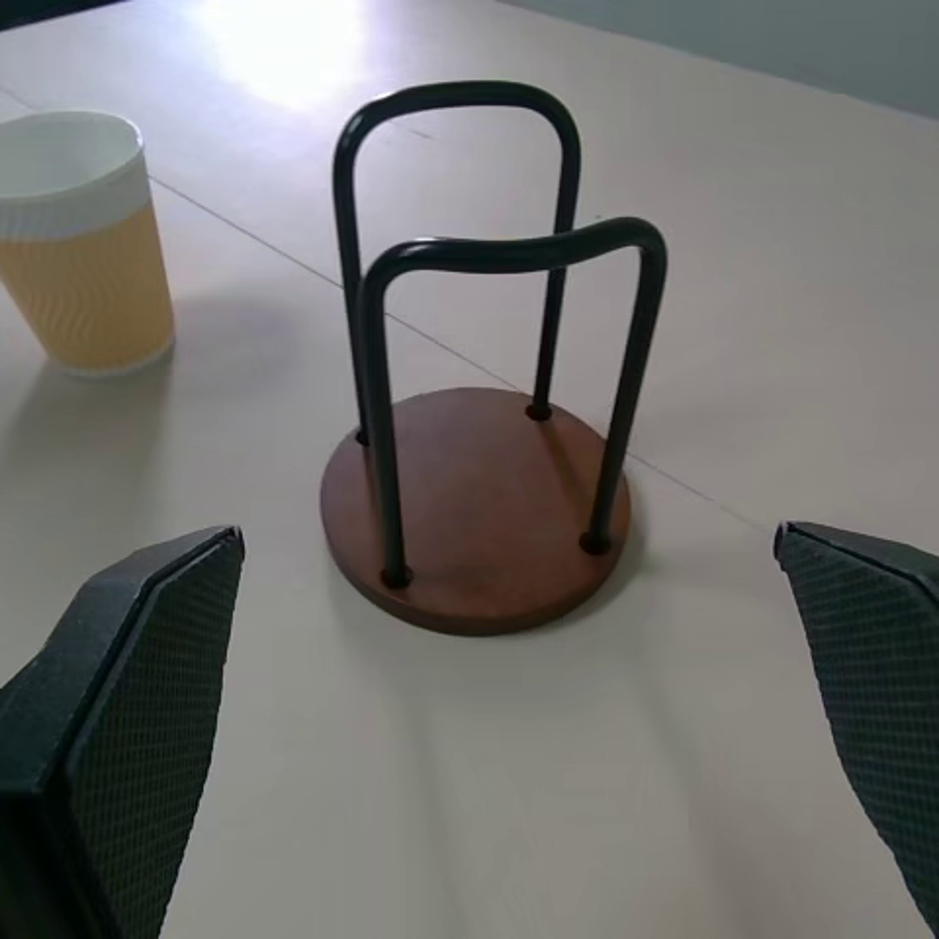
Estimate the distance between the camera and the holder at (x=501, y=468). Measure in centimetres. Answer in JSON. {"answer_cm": 27.5}
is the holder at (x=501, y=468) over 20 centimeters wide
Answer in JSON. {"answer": false}
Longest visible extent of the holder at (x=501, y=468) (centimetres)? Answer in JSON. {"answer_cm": 15.8}
